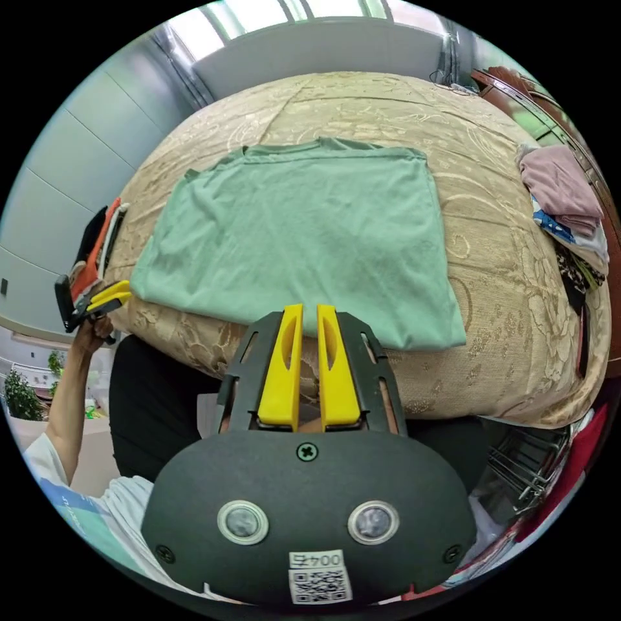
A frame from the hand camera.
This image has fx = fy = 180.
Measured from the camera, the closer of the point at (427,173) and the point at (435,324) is the point at (435,324).
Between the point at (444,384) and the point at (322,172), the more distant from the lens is the point at (322,172).
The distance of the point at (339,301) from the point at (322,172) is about 26.1 centimetres.
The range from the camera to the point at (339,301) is 21.9 centimetres.
